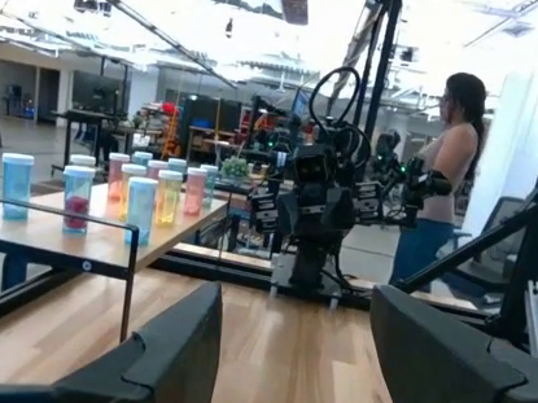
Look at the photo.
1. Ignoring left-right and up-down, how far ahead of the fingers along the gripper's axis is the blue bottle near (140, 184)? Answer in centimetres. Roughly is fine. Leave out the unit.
28
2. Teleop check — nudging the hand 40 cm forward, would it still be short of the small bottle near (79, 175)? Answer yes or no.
No.
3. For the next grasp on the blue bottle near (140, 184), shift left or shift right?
left
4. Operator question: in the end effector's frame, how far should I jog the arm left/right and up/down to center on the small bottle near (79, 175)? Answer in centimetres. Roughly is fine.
left: 18, then down: 3
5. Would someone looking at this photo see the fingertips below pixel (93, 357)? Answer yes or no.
No.
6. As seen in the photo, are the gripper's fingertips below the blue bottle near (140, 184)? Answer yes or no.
Yes.
